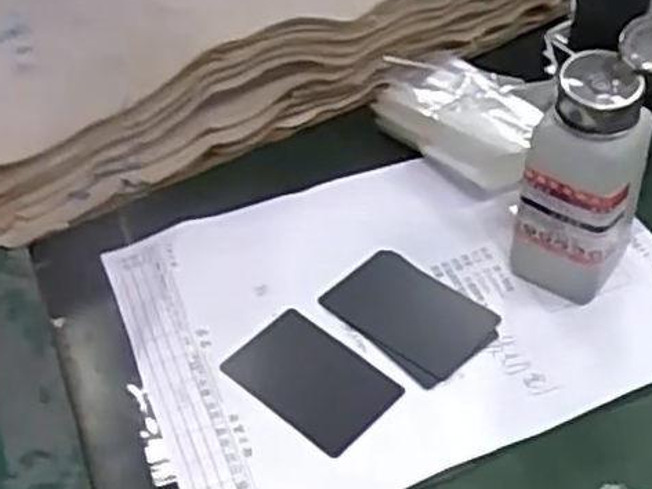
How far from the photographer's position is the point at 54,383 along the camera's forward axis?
4.808ft

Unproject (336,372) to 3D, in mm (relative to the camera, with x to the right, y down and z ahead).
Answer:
(5, 67, 464)

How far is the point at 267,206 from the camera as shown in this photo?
1.803 feet

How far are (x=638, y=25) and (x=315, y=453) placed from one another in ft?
0.860

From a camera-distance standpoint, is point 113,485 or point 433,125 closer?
point 113,485

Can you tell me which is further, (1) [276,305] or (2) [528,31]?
(2) [528,31]

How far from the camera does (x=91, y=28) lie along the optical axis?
1.855 feet

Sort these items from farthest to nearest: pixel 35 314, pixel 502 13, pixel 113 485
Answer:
pixel 35 314 > pixel 502 13 > pixel 113 485

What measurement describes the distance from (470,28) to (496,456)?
1.077 feet

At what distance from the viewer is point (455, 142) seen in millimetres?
549

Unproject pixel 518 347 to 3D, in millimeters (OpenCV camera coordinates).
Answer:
(102, 55, 464)

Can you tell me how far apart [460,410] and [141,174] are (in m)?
0.246

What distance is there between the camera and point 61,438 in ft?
4.454

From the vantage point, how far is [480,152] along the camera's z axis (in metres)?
0.542

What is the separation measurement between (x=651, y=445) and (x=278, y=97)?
0.315 meters

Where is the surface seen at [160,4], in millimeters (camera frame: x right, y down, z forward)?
(-98, -143, 557)

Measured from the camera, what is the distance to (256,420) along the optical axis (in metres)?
0.445

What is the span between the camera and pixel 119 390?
0.468 metres

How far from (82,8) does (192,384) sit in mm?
265

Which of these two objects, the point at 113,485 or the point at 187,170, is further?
the point at 187,170

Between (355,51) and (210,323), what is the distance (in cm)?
21.0

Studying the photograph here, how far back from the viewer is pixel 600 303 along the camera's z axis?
481 mm

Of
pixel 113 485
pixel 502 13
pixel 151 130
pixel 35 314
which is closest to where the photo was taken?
pixel 113 485
